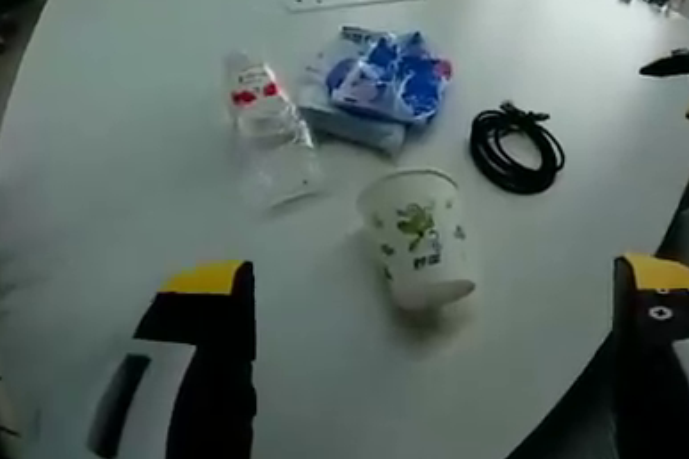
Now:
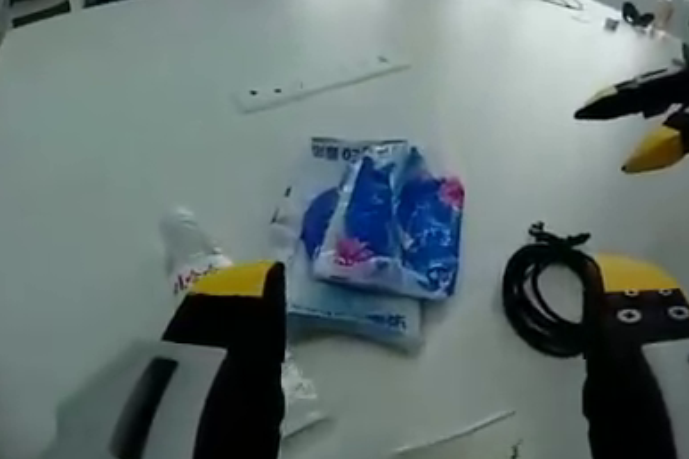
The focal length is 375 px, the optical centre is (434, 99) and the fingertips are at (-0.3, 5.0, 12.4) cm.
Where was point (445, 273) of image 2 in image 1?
[428, 107]
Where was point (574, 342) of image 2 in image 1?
[528, 183]
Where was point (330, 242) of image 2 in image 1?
[346, 85]
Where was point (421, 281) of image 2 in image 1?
[408, 110]
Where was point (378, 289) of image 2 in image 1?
[376, 114]
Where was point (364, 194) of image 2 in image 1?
[376, 58]
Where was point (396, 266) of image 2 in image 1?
[391, 93]
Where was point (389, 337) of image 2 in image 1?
[377, 141]
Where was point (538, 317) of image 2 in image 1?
[497, 159]
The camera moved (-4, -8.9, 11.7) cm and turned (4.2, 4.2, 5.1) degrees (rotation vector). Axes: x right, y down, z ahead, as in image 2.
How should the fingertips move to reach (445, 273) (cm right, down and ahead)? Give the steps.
Match in image 1: (428, 107)
Lens distortion: too large to triangulate
Depth by eye ≈ 25.9 cm
Right of the camera ≈ 0.9 cm
Down from the camera ≈ 13.0 cm
From the fingertips = (right, down, depth) - fingertips = (0.9, 13.0, 25.9) - (-0.3, 5.0, 12.4) = (1.2, 8.0, 13.5) cm
Between the fingers? no
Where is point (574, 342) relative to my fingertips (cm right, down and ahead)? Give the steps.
Match in image 1: (528, 183)
Lens distortion: too large to triangulate
Depth by eye ≈ 22.9 cm
Right of the camera ≈ 10.7 cm
Down from the camera ≈ 18.6 cm
From the fingertips = (right, down, depth) - fingertips = (10.7, 18.6, 22.9) - (-0.3, 5.0, 12.4) = (11.0, 13.6, 10.5) cm
Between the fingers? no
